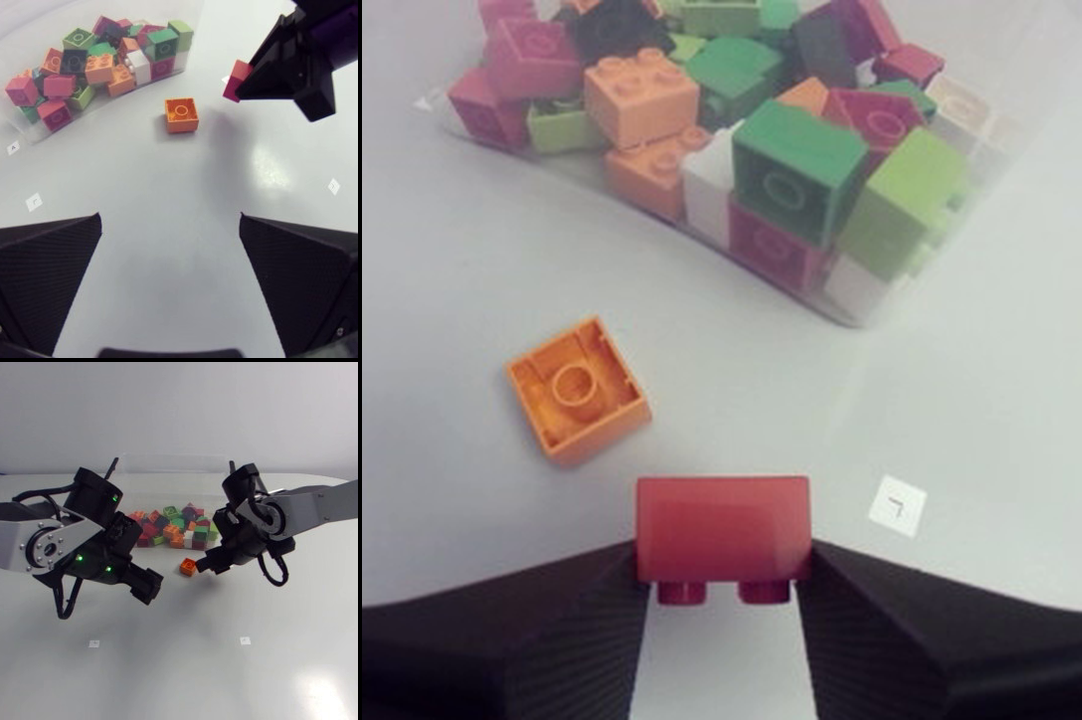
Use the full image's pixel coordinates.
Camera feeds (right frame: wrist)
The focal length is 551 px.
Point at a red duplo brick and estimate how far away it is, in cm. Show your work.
Location: (723, 532)
Opposite edges: (636, 541), (810, 541)
Apparent span = 810 - 636 = 174 px
True span ≈ 3.0 cm
Distance from the camera = focal length × true span / apparent span = 551 × 3.0 / 174 = 9.5 cm
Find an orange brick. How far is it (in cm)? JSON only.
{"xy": [580, 389], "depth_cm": 15.8}
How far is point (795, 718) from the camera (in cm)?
14.1
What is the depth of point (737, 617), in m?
0.151
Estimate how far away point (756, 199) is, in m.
0.148
